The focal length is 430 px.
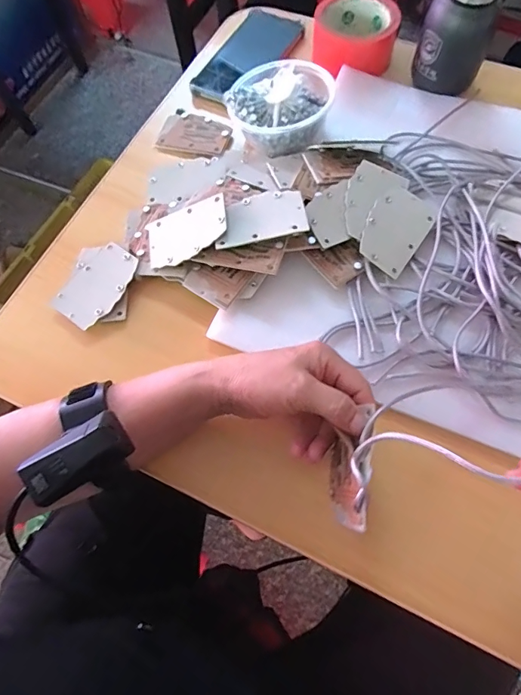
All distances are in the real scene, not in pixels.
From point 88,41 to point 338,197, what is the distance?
5.523ft

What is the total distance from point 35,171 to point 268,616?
1495 millimetres

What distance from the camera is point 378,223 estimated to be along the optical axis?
0.400m

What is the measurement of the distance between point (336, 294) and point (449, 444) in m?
0.158

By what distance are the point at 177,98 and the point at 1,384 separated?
0.383 m

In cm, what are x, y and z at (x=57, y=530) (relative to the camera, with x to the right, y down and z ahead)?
(-22.1, 20.0, 46.7)

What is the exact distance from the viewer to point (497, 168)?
430 millimetres

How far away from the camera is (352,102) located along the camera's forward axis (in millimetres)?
488

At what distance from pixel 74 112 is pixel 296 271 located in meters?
1.482

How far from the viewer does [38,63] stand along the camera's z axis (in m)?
1.455

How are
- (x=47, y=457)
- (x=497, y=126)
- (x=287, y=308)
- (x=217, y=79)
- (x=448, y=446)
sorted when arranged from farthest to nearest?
(x=217, y=79), (x=497, y=126), (x=287, y=308), (x=448, y=446), (x=47, y=457)

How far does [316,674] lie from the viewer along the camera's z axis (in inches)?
16.25

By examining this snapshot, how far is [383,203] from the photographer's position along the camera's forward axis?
40.7 cm

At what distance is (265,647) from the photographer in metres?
0.468

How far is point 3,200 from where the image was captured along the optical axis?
1204 millimetres

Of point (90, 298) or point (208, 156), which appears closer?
point (90, 298)

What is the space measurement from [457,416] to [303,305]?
15.9cm

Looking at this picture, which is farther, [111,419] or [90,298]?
[90,298]

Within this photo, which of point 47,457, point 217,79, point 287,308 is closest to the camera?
point 47,457

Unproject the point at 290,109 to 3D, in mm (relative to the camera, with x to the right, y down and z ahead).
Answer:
(30, -240, 431)

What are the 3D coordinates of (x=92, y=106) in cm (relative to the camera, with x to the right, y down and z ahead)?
(-59.3, -85.2, 151.1)

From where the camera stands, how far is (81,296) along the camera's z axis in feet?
1.348

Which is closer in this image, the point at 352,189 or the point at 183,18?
the point at 352,189
